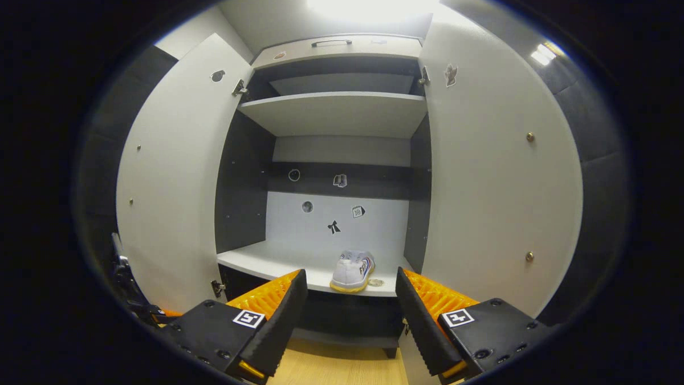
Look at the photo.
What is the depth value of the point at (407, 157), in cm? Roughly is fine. Around 57 centimetres.
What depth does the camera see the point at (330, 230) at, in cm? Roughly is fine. Around 59 centimetres.
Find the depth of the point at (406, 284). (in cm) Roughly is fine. Around 11 centimetres.
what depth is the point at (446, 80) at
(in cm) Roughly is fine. Around 20 centimetres.
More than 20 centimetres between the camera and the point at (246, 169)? Yes.
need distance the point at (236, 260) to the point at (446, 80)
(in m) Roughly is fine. Around 0.59 metres.
